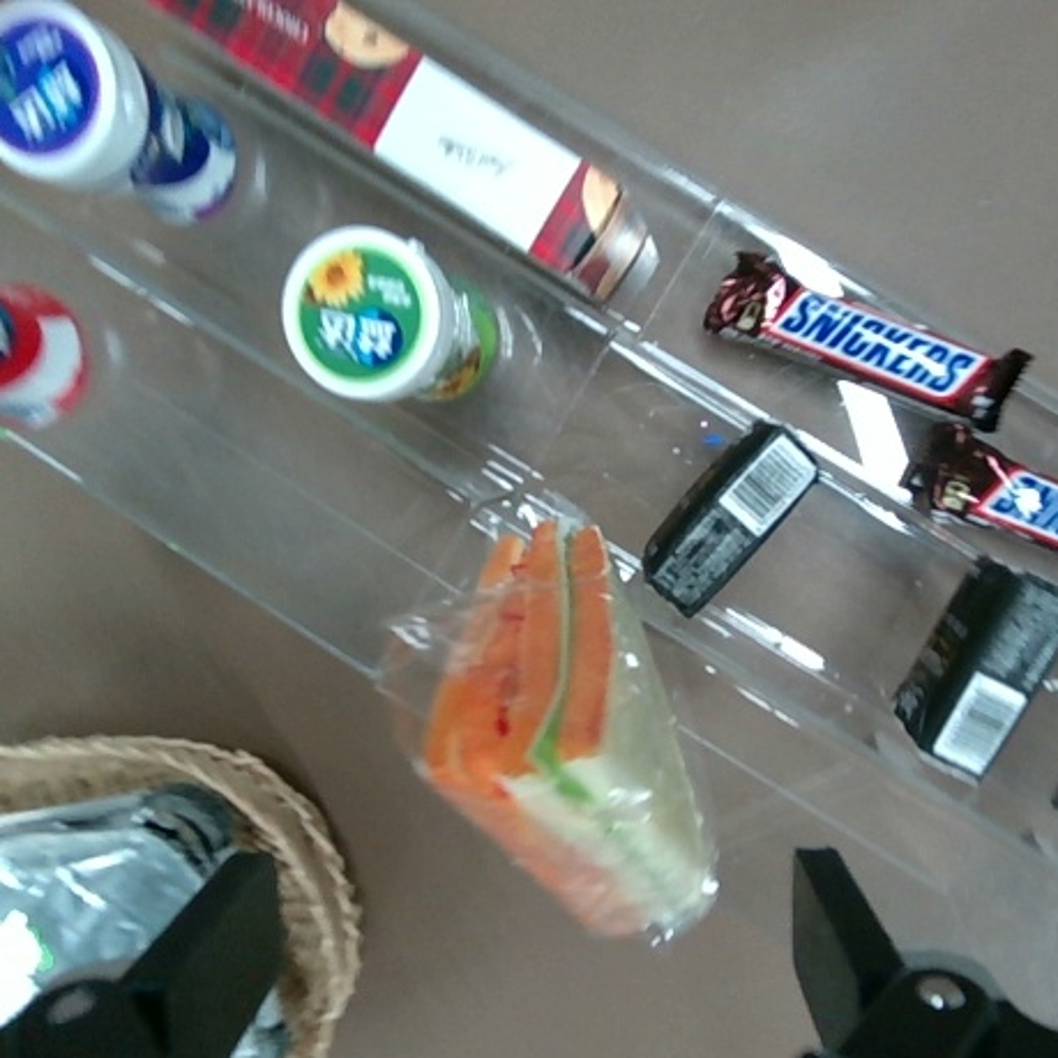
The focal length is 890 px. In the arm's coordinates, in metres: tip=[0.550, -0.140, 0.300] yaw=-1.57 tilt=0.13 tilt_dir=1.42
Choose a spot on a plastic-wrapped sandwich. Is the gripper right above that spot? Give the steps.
Plastic-wrapped sandwich: at (552, 731)
Going straight down, the gripper lands at: (588, 758)
Offset right in the image ≈ -0.010 m
Offset up in the image ≈ 0.005 m
Image right, in the arm's axes = (cos(yaw), sin(yaw)) = (cos(-1.57), sin(-1.57)) = (0.001, -1.000)
Image up, in the arm's axes = (-sin(yaw), cos(yaw)) = (1.000, 0.001)
Move = offset right × image right + offset up × image up = -0.010 × (0.001, -1.000) + 0.005 × (1.000, 0.001) = (0.005, 0.010) m
Target = tip + move = (0.550, -0.140) + (0.005, 0.010) = (0.555, -0.130) m
Distance to move = √(0.005² + 0.010²) = 0.011 m
Lined up (within 0.02 m)? 0.011 < 0.02, so yes
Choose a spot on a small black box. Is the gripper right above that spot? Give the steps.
Small black box: at (1001, 632)
Going straight down, the gripper lands at: (588, 758)
Offset right in the image ≈ 0.127 m
Offset up in the image ≈ 0.007 m
Image right, in the arm's axes = (cos(yaw), sin(yaw)) = (cos(-1.57), sin(-1.57)) = (0.001, -1.000)
Image up, in the arm's axes = (-sin(yaw), cos(yaw)) = (1.000, 0.001)
Move = offset right × image right + offset up × image up = 0.127 × (0.001, -1.000) + 0.007 × (1.000, 0.001) = (0.007, -0.127) m
Target = tip + move = (0.550, -0.140) + (0.007, -0.127) = (0.557, -0.267) m
Distance to move = √(0.007² + (-0.127)²) = 0.127 m
Lined up (within 0.02 m)? 0.127 ≥ 0.02, so no
